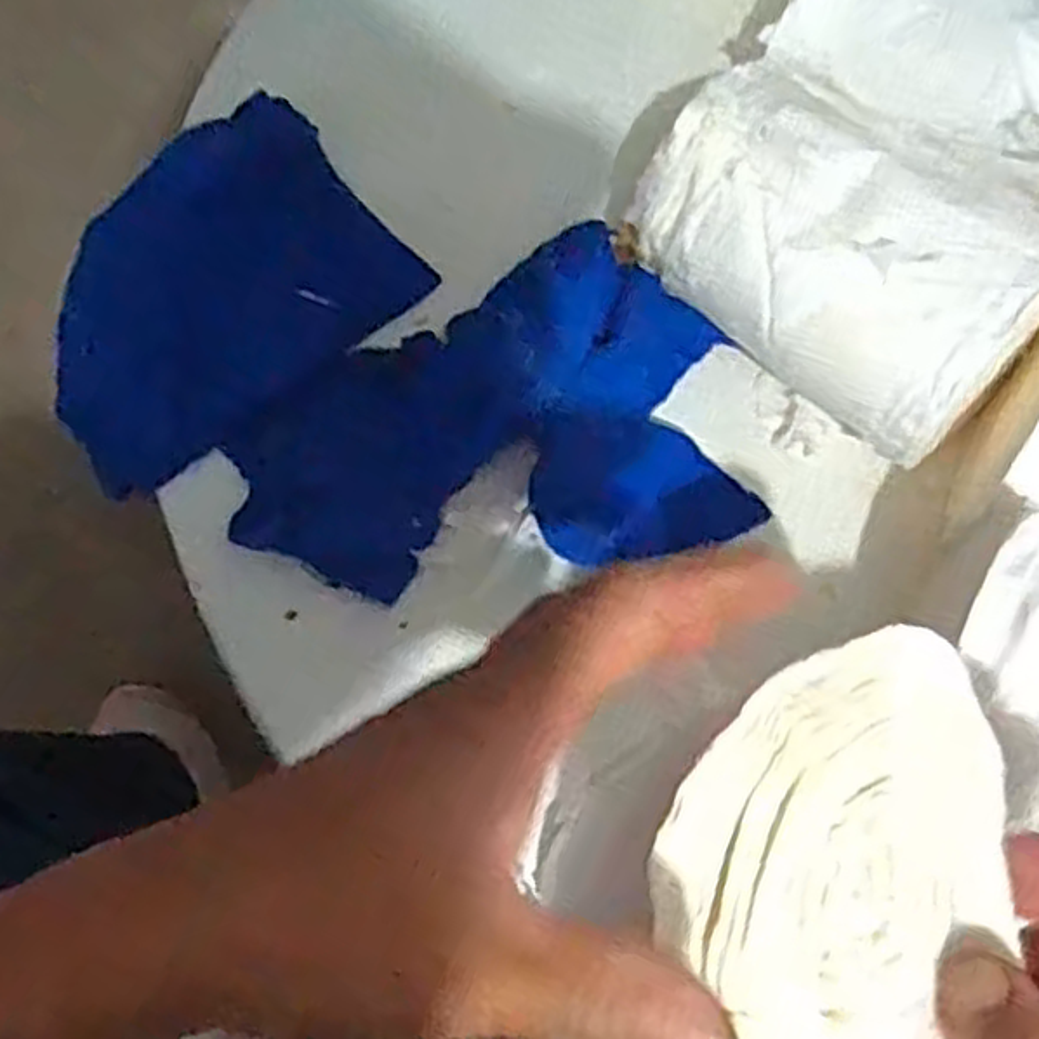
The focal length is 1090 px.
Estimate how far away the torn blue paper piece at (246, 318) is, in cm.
49.4
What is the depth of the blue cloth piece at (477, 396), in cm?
46.6
